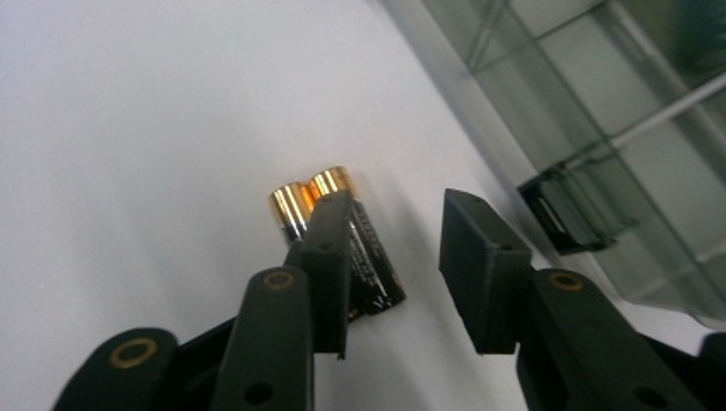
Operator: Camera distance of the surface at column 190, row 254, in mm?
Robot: 133 mm
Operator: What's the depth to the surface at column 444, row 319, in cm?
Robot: 12.5 cm
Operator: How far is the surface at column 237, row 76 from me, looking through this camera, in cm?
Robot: 14.4 cm
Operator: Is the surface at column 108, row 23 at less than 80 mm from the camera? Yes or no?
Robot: No
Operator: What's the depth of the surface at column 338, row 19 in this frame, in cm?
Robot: 14.6 cm
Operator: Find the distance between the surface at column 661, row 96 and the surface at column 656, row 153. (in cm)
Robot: 2.2 cm
